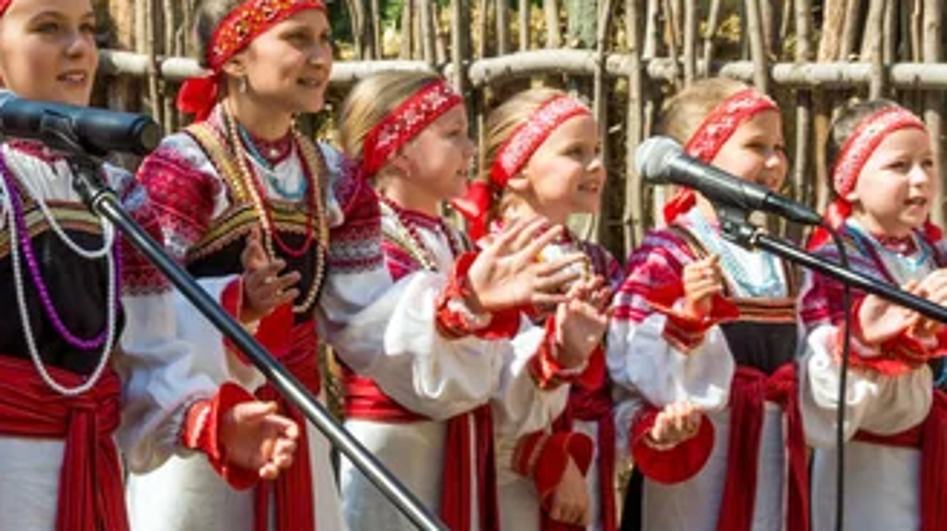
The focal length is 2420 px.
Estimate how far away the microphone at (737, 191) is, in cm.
342.0
